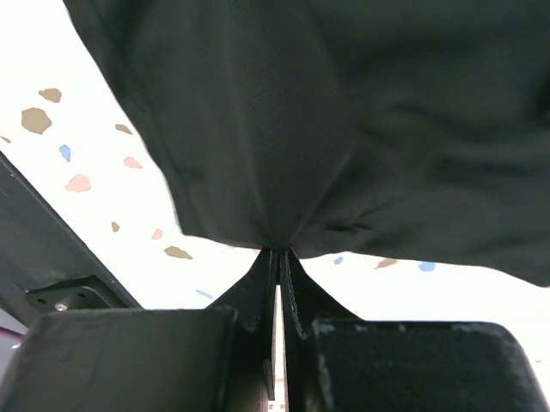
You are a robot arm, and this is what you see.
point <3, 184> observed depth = 8.0 inches
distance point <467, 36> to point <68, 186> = 8.7 inches
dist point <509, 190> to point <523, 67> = 2.4 inches
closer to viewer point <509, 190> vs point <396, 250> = Point <509, 190>
